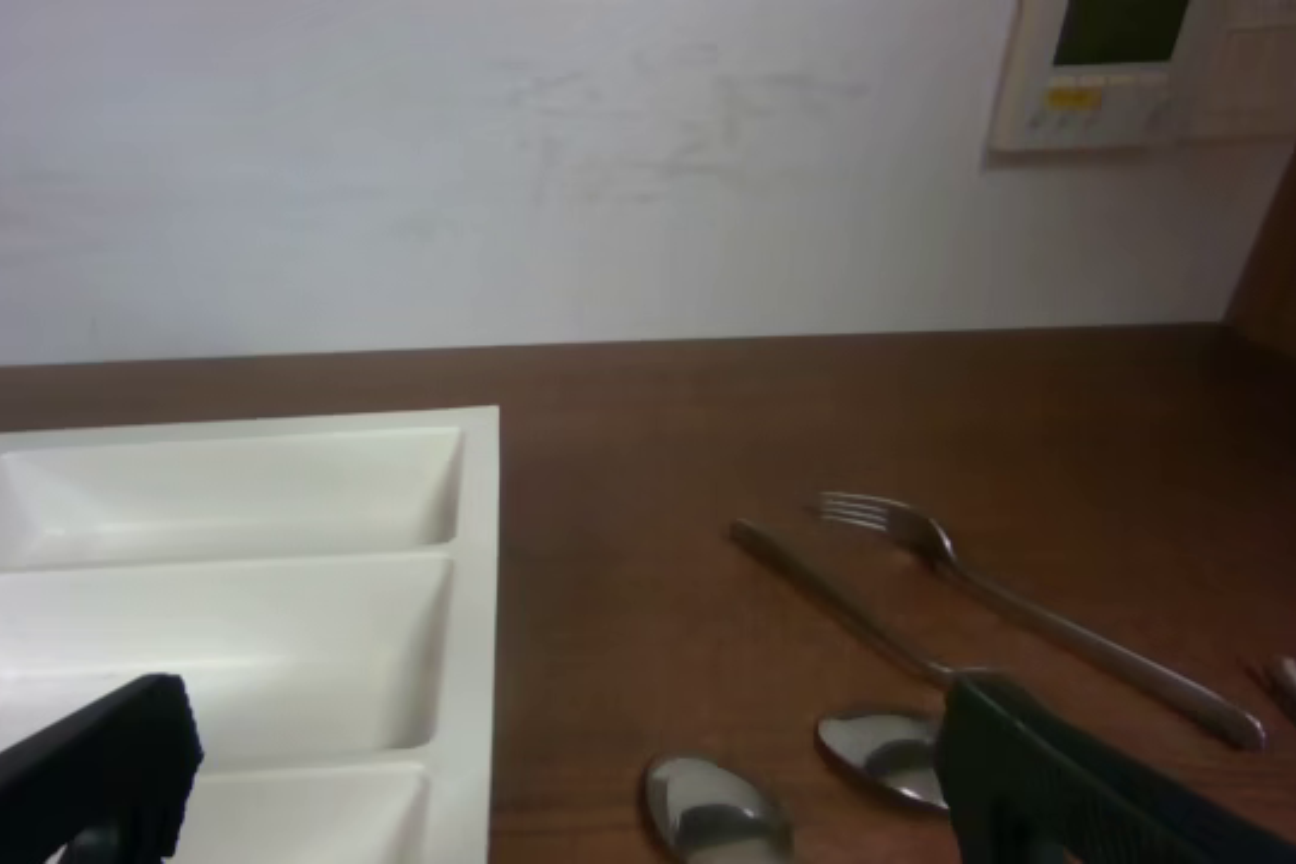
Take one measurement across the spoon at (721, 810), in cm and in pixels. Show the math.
Physical size ≈ 4.6 cm
Endpoints: (649, 810), (781, 810)
Size in pixels = 781 - 649 = 132 px
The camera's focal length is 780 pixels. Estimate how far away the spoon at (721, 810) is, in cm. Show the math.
Depth = focal length · physical size / size in pixels = 780 · 4.6 / 132 = 27.2 cm
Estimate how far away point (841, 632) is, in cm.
34.0
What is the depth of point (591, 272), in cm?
59.5
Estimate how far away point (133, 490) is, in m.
0.409
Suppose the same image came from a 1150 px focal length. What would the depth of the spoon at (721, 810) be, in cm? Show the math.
Depth = focal length · physical size / size in pixels = 1150 · 4.6 / 132 = 40.1 cm
